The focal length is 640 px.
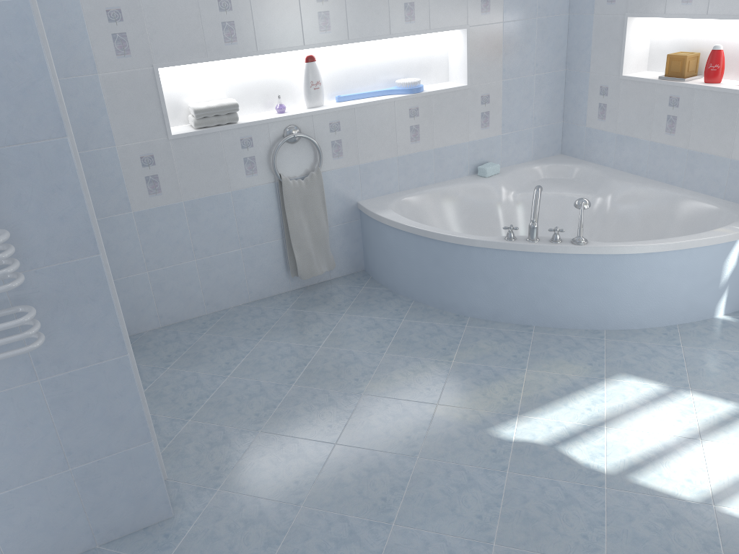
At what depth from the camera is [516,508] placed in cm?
215

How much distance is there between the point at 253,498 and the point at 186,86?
6.90 ft

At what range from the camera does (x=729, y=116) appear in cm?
320

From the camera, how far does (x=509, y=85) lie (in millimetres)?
3960

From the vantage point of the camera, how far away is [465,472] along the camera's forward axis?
2322mm

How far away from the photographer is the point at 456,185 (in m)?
3.94

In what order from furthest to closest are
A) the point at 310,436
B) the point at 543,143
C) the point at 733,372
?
the point at 543,143
the point at 733,372
the point at 310,436

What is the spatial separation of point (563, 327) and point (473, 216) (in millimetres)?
1041

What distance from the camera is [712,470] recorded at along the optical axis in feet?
7.34

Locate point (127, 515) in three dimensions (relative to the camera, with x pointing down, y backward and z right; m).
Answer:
(0.80, -2.15, -0.81)

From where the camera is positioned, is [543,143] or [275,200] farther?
[543,143]

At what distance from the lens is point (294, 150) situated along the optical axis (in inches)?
137

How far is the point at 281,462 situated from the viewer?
8.00 ft

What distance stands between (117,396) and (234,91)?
1.97 meters

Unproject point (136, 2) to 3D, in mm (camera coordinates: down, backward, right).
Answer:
(-1238, -2886, -1049)

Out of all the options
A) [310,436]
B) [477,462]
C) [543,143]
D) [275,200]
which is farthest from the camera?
[543,143]

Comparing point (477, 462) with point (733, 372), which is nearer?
point (477, 462)

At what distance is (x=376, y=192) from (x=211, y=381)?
150 cm

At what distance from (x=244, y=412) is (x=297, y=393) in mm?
247

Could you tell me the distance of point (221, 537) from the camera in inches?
83.9

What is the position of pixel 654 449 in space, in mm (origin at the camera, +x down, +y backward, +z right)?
(634, -2356, 1051)

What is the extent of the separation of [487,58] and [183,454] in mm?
2785

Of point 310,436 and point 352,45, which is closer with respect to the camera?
point 310,436
